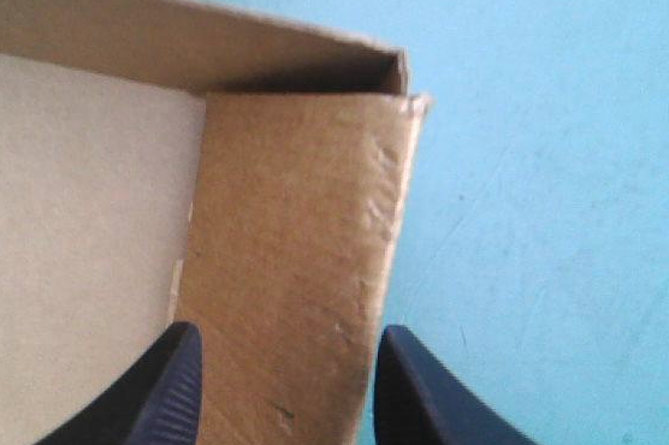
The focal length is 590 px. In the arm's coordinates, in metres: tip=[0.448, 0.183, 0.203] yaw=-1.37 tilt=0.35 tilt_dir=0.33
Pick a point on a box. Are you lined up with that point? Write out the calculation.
Box: pixel (84, 112)
Where the gripper would land: (298, 287)
Offset right in the picture ≈ -0.083 m
Offset up in the picture ≈ 0.067 m
Picture right, in the arm's axes = (cos(yaw), sin(yaw)) = (cos(-1.37), sin(-1.37)) = (0.199, -0.980)
Picture up, in the arm's axes = (-sin(yaw), cos(yaw)) = (0.980, 0.199)
Move = offset right × picture right + offset up × picture up = -0.083 × (0.199, -0.980) + 0.067 × (0.980, 0.199) = (0.049, 0.095) m
Goal = tip + move = (0.448, 0.183) + (0.049, 0.095) = (0.497, 0.278) m
Distance to move = √(0.049² + 0.095²) = 0.107 m
Lined up (within 0.02 m)? 0.107 ≥ 0.02, so no
